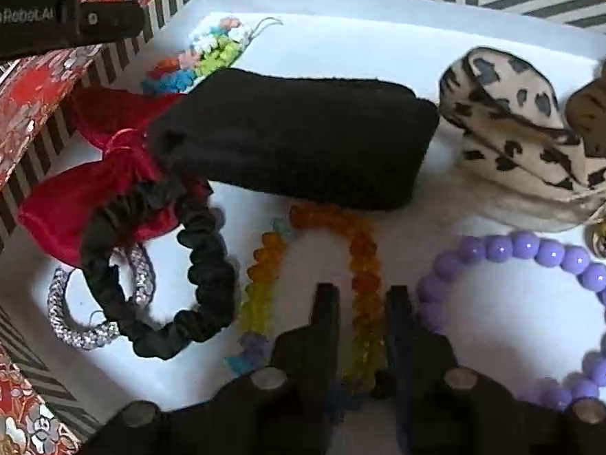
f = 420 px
[request] If motion from the black pouch's position to the leopard bow's position continued one more equal step, would it end up to the left or right of the leopard bow?
[reply] Right.
[request] Would light from a torch held at the leopard bow have to travel left or right across the picture to reach the black scrunchie?
[reply] Left.
[request] If y counts upward from the bottom of the image, does max(y of the black scrunchie, y of the black pouch) equal the y of the black scrunchie?
[reply] No.
[request] If the picture were flipped upside down, would the black pouch be below the black scrunchie?
[reply] Yes.
[request] Mirror this picture across its horizontal midline: is the black scrunchie now left or right of centre?
[reply] Left.
